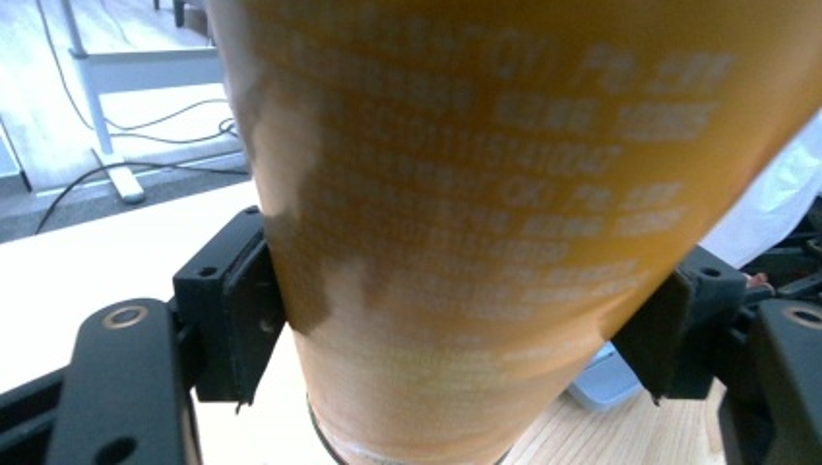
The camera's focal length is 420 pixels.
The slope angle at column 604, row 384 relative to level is 1 degree.
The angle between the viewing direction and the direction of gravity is 55 degrees.
